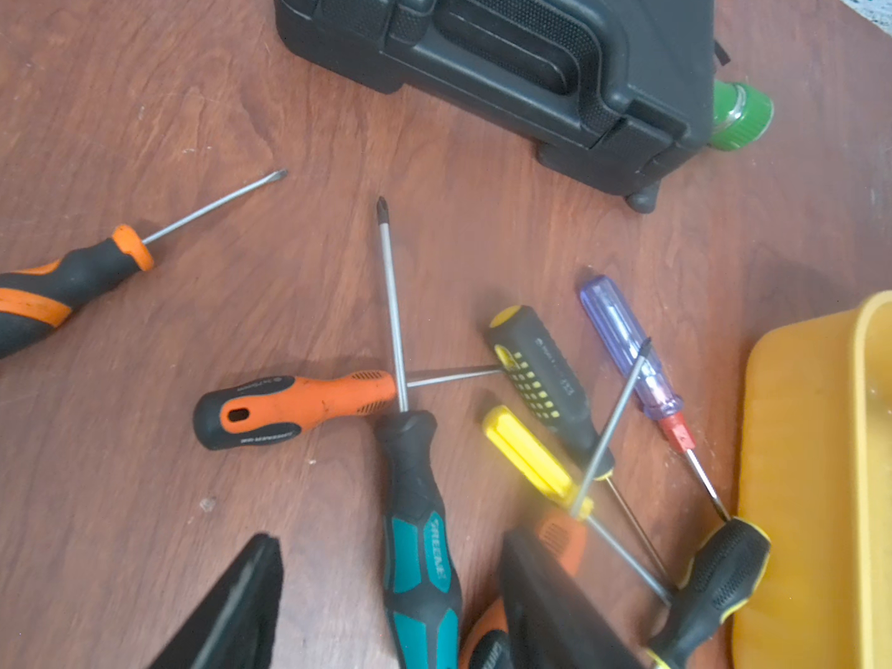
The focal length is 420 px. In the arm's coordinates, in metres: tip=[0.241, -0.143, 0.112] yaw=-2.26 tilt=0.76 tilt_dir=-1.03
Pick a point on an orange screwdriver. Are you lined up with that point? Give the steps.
Orange screwdriver: pixel (261, 413)
Spot straight below the gripper: (326, 479)
Gap right in the picture ≈ -0.030 m
Gap up in the picture ≈ 0.027 m
Picture right, in the arm's axes = (cos(yaw), sin(yaw)) = (cos(-2.26), sin(-2.26)) = (-0.636, -0.772)
Picture up, in the arm's axes = (-sin(yaw), cos(yaw)) = (0.772, -0.636)
Move = gap right × picture right + gap up × picture up = -0.030 × (-0.636, -0.772) + 0.027 × (0.772, -0.636) = (0.040, 0.006) m
New position = tip + move = (0.241, -0.143) + (0.040, 0.006) = (0.281, -0.137) m
Distance to move = √(0.040² + 0.006²) = 0.040 m
Lined up (within 0.02 m)? 0.040 ≥ 0.02, so no
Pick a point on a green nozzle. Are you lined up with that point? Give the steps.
Green nozzle: pixel (742, 107)
Spot straight below the gripper: (326, 479)
Gap right in the picture ≈ 0.261 m
Gap up in the picture ≈ 0.211 m
Picture right, in the arm's axes = (cos(yaw), sin(yaw)) = (cos(-2.26), sin(-2.26)) = (-0.636, -0.772)
Picture up, in the arm's axes = (-sin(yaw), cos(yaw)) = (0.772, -0.636)
Move = gap right × picture right + gap up × picture up = 0.261 × (-0.636, -0.772) + 0.211 × (0.772, -0.636) = (-0.003, -0.336) m
New position = tip + move = (0.241, -0.143) + (-0.003, -0.336) = (0.238, -0.479) m
Distance to move = √((-0.003)² + (-0.336)²) = 0.336 m
Lined up (within 0.02 m)? 0.336 ≥ 0.02, so no
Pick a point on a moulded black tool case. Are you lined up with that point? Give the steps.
Moulded black tool case: pixel (543, 22)
Spot straight below the gripper: (326, 479)
Gap right in the picture ≈ 0.096 m
Gap up in the picture ≈ 0.212 m
Picture right, in the arm's axes = (cos(yaw), sin(yaw)) = (cos(-2.26), sin(-2.26)) = (-0.636, -0.772)
Picture up, in the arm's axes = (-sin(yaw), cos(yaw)) = (0.772, -0.636)
Move = gap right × picture right + gap up × picture up = 0.096 × (-0.636, -0.772) + 0.212 × (0.772, -0.636) = (0.103, -0.209) m
New position = tip + move = (0.241, -0.143) + (0.103, -0.209) = (0.344, -0.352) m
Distance to move = √(0.103² + (-0.209)²) = 0.233 m
Lined up (within 0.02 m)? 0.233 ≥ 0.02, so no
